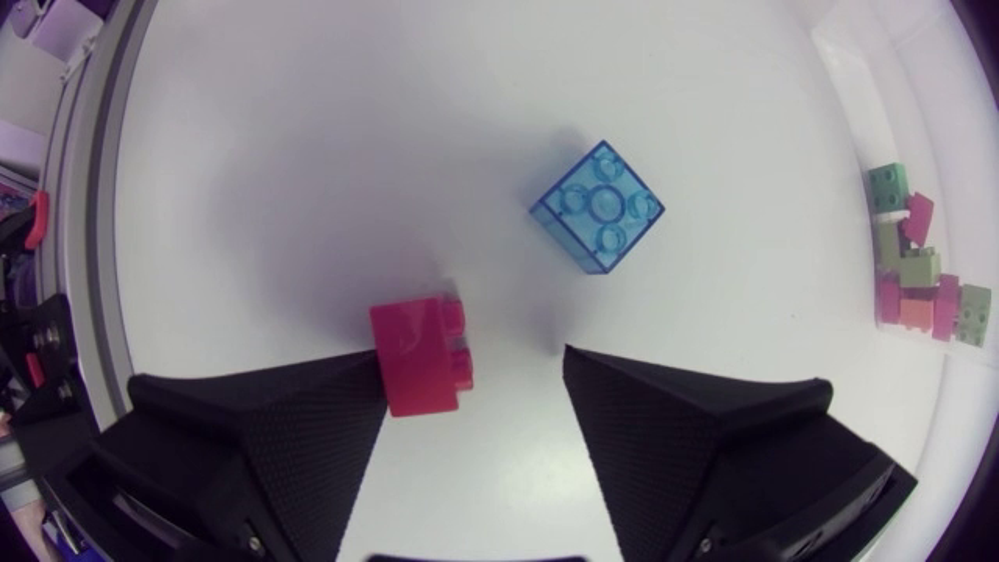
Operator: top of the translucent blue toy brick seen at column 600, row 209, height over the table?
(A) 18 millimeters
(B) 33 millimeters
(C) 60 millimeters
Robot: (A) 18 millimeters
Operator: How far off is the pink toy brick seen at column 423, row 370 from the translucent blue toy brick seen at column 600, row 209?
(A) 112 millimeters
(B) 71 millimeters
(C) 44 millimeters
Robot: (B) 71 millimeters
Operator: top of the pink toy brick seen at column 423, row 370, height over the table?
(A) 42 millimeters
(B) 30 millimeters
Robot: (B) 30 millimeters
